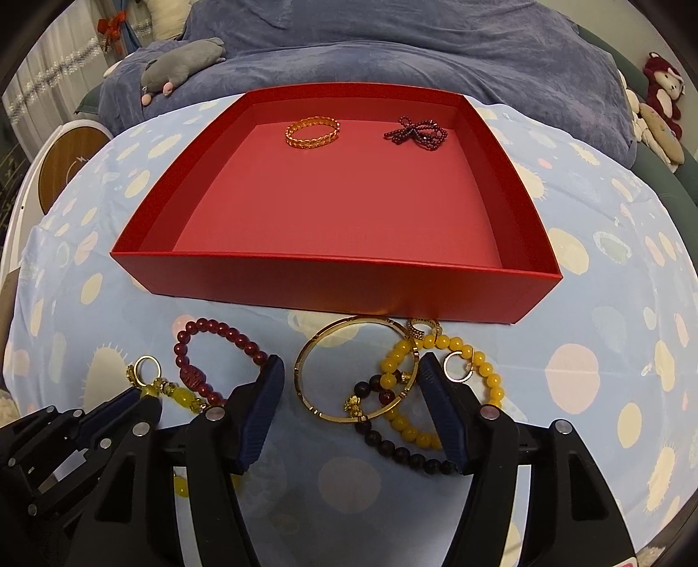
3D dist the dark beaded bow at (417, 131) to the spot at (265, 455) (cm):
29.3
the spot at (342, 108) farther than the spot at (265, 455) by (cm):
13.7
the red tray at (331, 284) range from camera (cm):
11.7
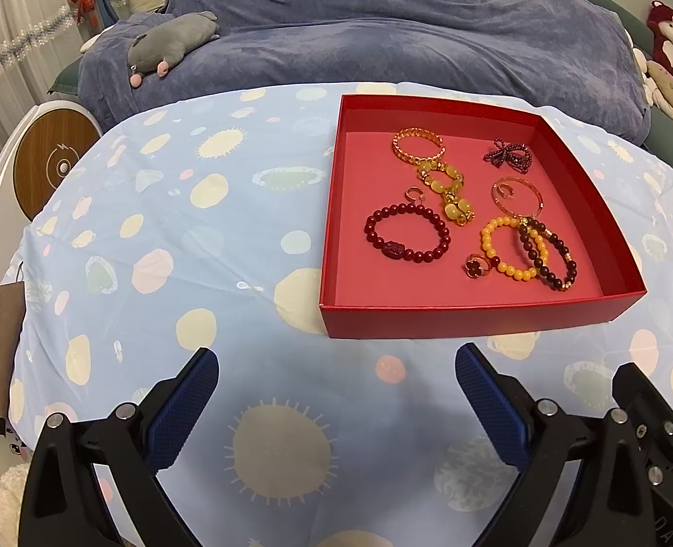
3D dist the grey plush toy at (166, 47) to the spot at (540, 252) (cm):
118.0
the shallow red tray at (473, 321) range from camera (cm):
15.4
